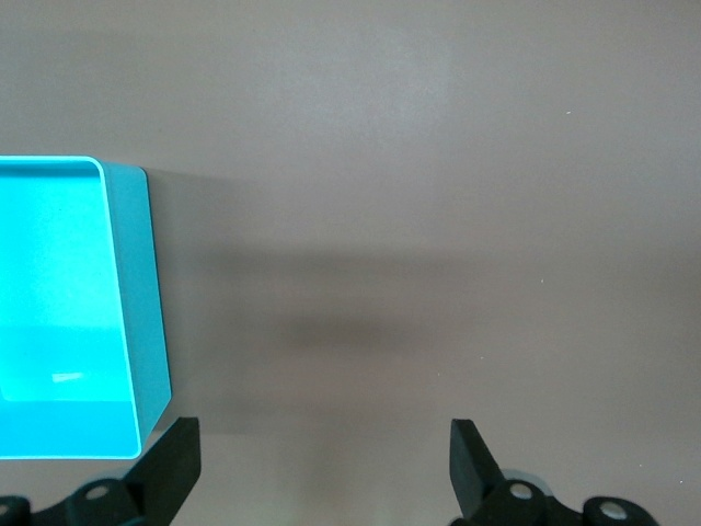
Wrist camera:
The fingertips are 353 mm off the table.
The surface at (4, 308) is 0 mm above the table.
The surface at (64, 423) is 46 mm above the table.
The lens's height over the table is 496 mm.
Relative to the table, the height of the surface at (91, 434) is 64 mm.
